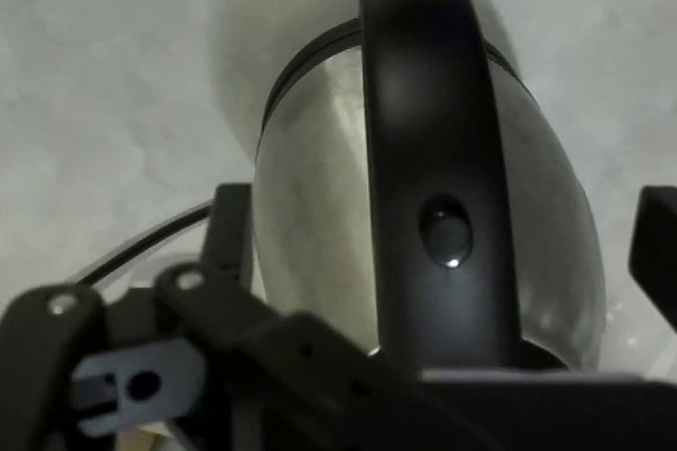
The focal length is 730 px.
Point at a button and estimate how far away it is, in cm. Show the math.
Position in the image: (446, 233)
Edges: (433, 200), (459, 266)
Size in pixels = sqrt((459 - 433)^2 + (266 - 200)^2) = 71 px
Real size: about 1.9 cm
Depth = focal length * real size / size in pixels = 730 * 1.9 / 71 = 19.5 cm
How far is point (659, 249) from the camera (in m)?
0.151
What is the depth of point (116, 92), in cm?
43.0
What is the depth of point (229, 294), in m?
0.113
